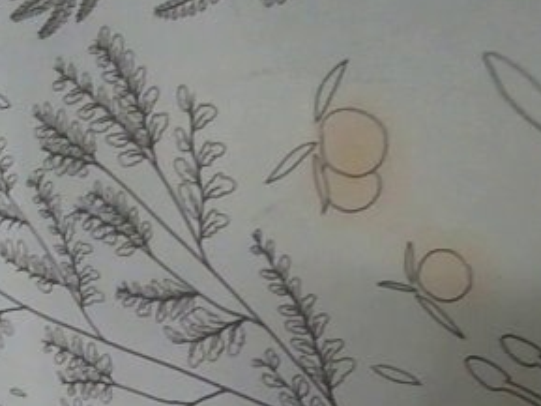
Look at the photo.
(1) Length of the straight line joining the spot at pixel (143, 240) and the spot at pixel (392, 223) (cm)?
Solution: roughly 4 cm
(2) What's the front-to-back distance from the spot at pixel (392, 223) to the spot at pixel (143, 240), relative to the camera (cm)?
Solution: roughly 2 cm
(3) Does the spot at pixel (264, 189) fall at a range of less than 7 cm from the camera?
Solution: no
(4) The spot at pixel (257, 221) is how far from the spot at pixel (422, 393) (cm)?
Solution: roughly 3 cm
(5) Tell me the distance from the viewpoint to the spot at pixel (257, 221). Answer in cm.
Solution: roughly 11 cm
